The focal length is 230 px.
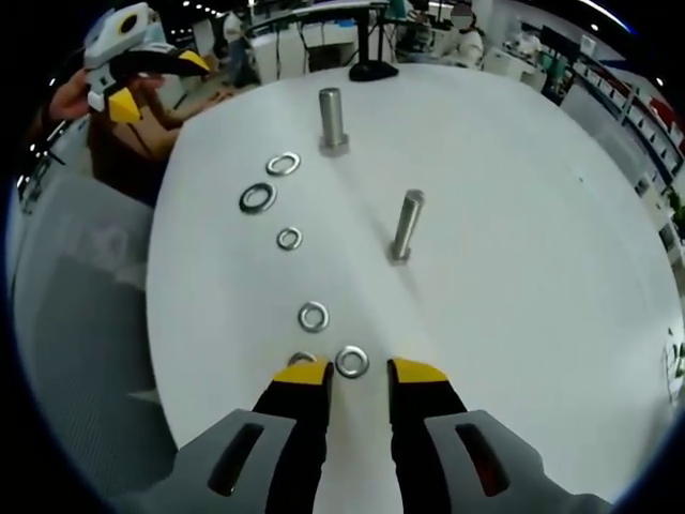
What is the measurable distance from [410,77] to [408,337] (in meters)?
0.482

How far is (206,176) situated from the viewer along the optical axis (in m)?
0.212

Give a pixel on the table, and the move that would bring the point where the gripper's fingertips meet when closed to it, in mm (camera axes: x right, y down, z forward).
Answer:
(514, 215), offset (150, -104, 44)

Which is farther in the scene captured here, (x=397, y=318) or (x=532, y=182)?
(x=532, y=182)

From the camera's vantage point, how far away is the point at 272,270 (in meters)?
0.153

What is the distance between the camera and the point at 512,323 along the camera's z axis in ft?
0.416

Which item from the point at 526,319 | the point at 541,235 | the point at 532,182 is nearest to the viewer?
the point at 526,319

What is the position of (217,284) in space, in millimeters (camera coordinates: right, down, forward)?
(-101, 18, 150)

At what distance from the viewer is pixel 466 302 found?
13.7cm

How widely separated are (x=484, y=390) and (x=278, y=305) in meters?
0.147

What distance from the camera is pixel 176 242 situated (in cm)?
17.1

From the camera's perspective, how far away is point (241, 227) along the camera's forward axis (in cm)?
17.2

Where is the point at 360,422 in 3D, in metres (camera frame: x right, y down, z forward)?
(0.005, 0.094, 0.107)

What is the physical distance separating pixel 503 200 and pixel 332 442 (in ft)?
0.792

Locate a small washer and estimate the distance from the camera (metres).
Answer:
[351,361], 0.124 metres

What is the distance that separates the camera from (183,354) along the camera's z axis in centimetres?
12.4

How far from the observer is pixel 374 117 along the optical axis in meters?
0.246

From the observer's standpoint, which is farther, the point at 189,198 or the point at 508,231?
the point at 189,198

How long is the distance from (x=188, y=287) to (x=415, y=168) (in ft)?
0.743

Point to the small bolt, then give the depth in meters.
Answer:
(405, 224), 0.117 meters
